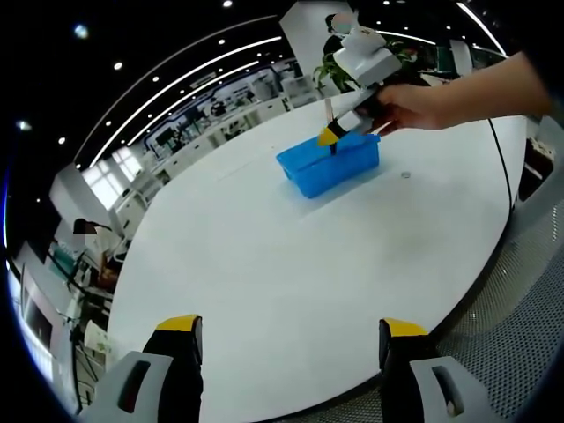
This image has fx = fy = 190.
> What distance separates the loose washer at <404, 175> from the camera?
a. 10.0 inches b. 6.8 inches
a
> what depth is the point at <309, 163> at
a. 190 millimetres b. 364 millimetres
b
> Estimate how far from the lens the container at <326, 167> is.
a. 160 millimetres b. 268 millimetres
b
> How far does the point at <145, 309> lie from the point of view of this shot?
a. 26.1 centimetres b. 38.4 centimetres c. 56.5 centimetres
a
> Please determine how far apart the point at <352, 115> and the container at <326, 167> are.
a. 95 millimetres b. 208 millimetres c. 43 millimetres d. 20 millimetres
a
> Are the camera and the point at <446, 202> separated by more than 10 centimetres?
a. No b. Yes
b
